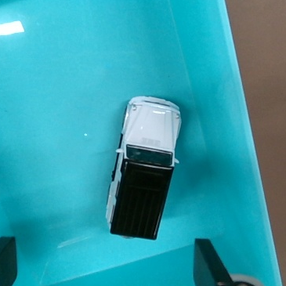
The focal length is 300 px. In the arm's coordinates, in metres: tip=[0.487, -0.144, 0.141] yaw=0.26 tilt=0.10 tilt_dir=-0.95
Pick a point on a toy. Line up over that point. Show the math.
Toy: at (144, 178)
Going straight down, the gripper lands at: (110, 164)
Error right in the picture ~ 0.029 m
Error up in the picture ~ 0.001 m
Picture right, in the arm's axes = (cos(yaw), sin(yaw)) = (cos(0.26), sin(0.26)) = (0.966, 0.257)
Picture up, in the arm's axes = (-sin(yaw), cos(yaw)) = (-0.257, 0.966)
Move = error right * picture right + error up * picture up = 0.029 * (0.966, 0.257) + 0.001 * (-0.257, 0.966) = (0.028, 0.008) m
Target = tip + move = (0.487, -0.144) + (0.028, 0.008) = (0.515, -0.136) m
Distance to move = sqrt(0.028**2 + 0.008**2) = 0.029 m
Already lined up (within 0.02 m)? 0.029 >= 0.02, so no
